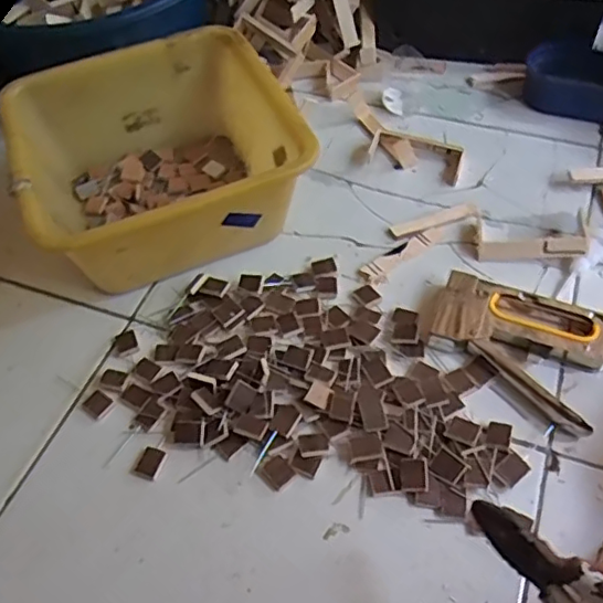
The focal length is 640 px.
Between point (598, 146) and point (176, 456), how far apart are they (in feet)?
1.934

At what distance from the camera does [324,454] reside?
522mm

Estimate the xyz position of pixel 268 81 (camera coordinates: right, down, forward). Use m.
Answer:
(-0.033, -0.222, 0.638)

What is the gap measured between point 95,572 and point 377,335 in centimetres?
30.2

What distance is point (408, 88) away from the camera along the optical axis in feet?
2.646

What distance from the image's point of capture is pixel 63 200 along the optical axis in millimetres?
695

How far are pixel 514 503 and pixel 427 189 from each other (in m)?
0.355

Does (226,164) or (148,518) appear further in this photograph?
(226,164)

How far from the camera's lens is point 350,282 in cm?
63.5

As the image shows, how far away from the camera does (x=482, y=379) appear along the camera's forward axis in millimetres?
559

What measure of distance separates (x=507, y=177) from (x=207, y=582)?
20.61 inches

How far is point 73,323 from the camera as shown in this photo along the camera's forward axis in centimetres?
61.8

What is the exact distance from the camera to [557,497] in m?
0.500

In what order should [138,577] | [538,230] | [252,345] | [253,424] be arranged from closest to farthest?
[138,577] < [253,424] < [252,345] < [538,230]

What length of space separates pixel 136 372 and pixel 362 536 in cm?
24.4

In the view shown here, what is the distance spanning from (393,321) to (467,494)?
6.80 inches

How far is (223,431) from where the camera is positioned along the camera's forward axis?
20.93 inches

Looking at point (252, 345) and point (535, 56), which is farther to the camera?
point (535, 56)

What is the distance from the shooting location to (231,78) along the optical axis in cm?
72.8

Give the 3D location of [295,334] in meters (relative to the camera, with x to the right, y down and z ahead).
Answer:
(-0.006, 0.030, 0.596)

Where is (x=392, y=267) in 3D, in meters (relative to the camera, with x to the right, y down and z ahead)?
(0.092, -0.034, 0.642)

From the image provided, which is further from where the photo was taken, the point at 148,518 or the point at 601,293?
the point at 601,293

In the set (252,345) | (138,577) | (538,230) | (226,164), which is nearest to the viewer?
(138,577)
